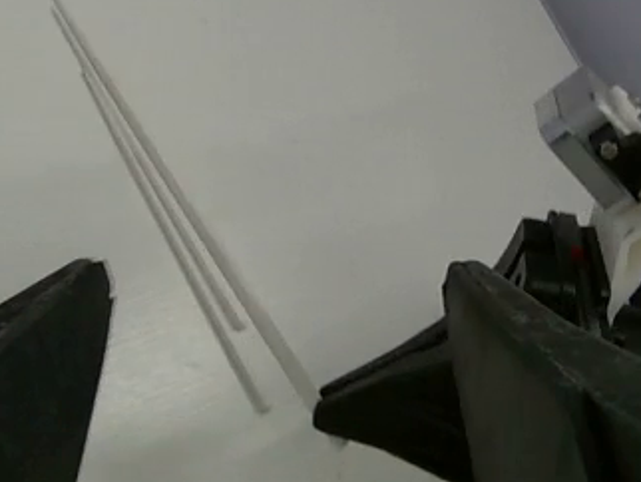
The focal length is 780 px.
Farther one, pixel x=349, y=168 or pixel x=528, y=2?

pixel x=528, y=2

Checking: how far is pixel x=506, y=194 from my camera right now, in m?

0.656

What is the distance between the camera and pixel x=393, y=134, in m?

0.606

